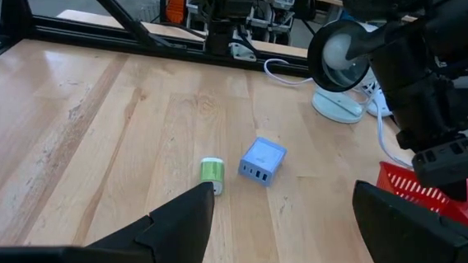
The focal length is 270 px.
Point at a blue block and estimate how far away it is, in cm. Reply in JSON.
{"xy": [261, 160], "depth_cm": 33.2}
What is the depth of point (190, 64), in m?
0.531
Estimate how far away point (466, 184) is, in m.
0.304
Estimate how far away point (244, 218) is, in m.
0.294
